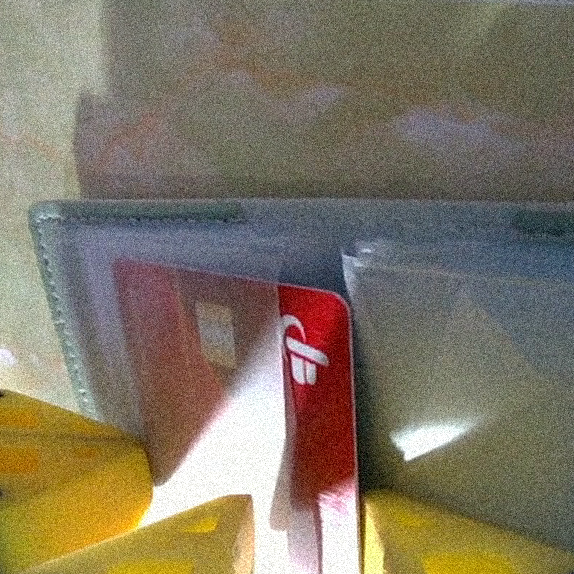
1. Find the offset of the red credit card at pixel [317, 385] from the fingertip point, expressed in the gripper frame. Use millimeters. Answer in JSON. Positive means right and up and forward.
{"right_mm": 1, "up_mm": 25, "forward_mm": 2}
